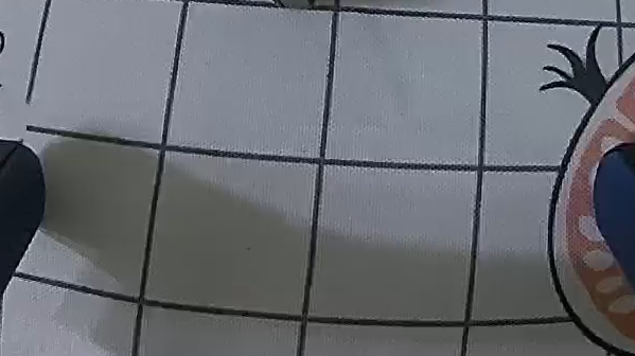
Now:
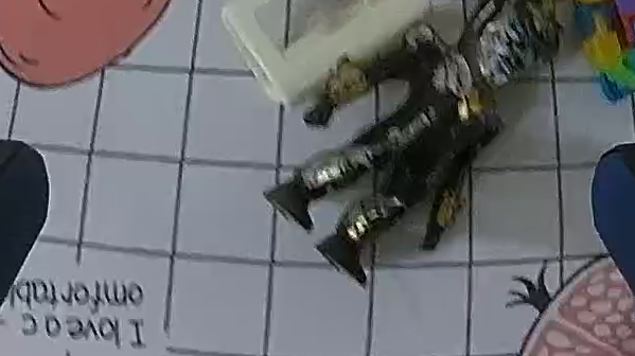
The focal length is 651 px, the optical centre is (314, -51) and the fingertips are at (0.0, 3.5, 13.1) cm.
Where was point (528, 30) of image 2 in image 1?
out of view
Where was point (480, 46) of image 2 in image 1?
out of view
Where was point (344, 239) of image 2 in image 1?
out of view
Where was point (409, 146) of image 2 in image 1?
out of view
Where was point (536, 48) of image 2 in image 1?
out of view
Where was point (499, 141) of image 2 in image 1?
out of view
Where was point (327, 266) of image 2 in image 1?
[264, 2]
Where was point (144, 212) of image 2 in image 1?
out of view
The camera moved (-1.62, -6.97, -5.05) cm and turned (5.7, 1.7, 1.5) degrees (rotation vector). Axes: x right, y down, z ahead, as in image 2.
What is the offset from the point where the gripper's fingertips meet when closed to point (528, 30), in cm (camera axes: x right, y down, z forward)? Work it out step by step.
Match in image 1: out of view, so can't triangulate
Depth: about 19.4 cm
Right of the camera: about 6.7 cm
Down from the camera: about 2.5 cm
Offset = (right, down, depth) - fingertips = (6.7, 2.5, 19.4) - (0.0, 3.5, 13.1) = (6.7, -1.0, 6.3) cm
Would the fingertips close on that exact spot? no
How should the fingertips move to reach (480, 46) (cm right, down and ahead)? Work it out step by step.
Match in image 1: out of view, so can't triangulate
Depth: about 19.3 cm
Right of the camera: about 5.1 cm
Down from the camera: about 3.0 cm
Offset = (right, down, depth) - fingertips = (5.1, 3.0, 19.3) - (0.0, 3.5, 13.1) = (5.1, -0.5, 6.2) cm
Would the fingertips close on that exact spot? no
